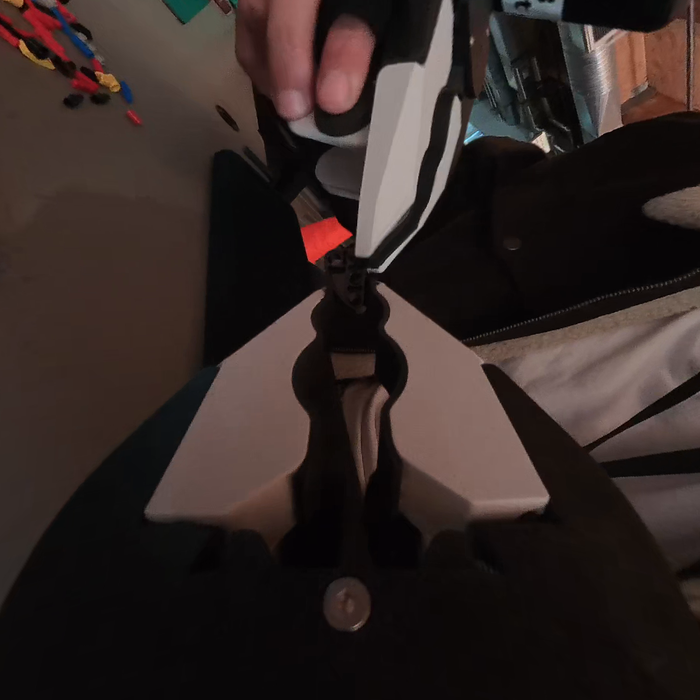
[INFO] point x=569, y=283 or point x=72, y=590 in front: point x=72, y=590
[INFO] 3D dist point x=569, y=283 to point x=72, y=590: 32.8 cm
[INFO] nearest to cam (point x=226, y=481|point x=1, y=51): point x=226, y=481
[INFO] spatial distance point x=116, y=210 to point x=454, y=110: 17.8 cm
